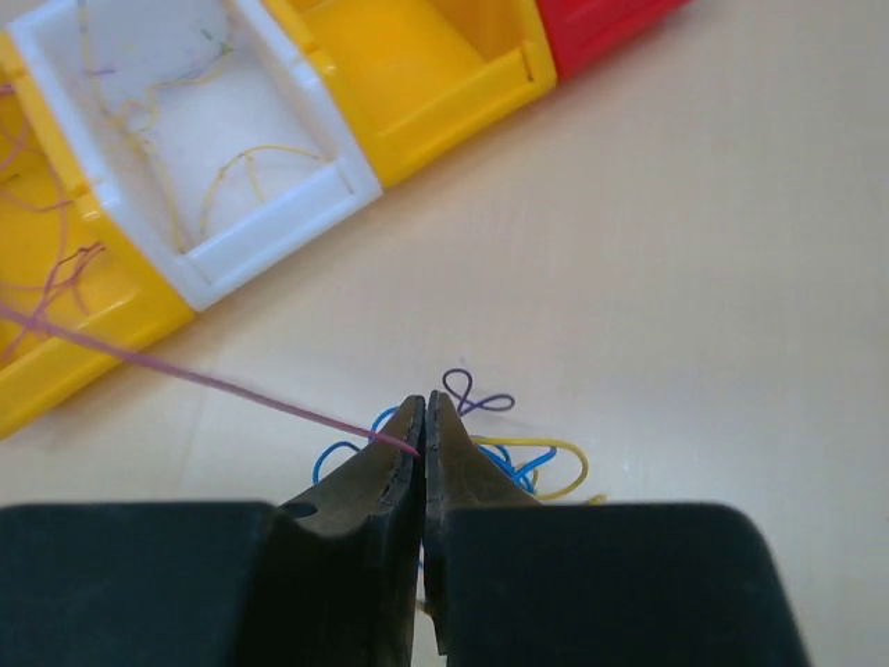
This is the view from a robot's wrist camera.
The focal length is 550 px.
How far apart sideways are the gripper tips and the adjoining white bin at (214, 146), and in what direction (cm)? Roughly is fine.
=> 14 centimetres left
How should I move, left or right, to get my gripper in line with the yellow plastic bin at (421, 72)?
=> Left
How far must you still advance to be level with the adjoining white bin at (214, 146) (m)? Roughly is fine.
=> 0.24 metres
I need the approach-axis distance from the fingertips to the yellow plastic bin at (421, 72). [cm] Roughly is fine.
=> 28 centimetres
